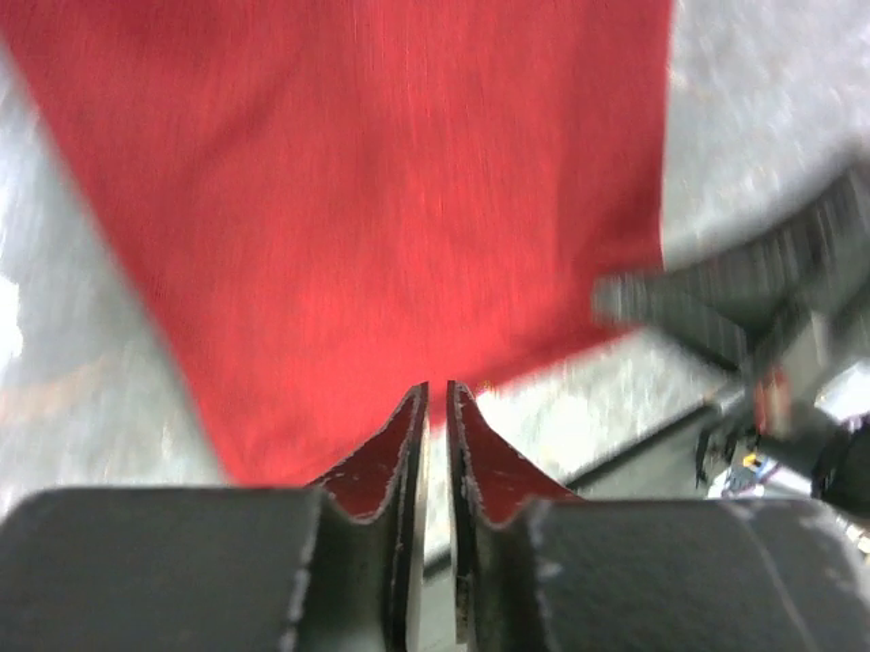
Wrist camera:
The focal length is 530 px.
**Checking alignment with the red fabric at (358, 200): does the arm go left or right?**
Left

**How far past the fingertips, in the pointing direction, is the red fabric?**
Approx. 0.090 meters

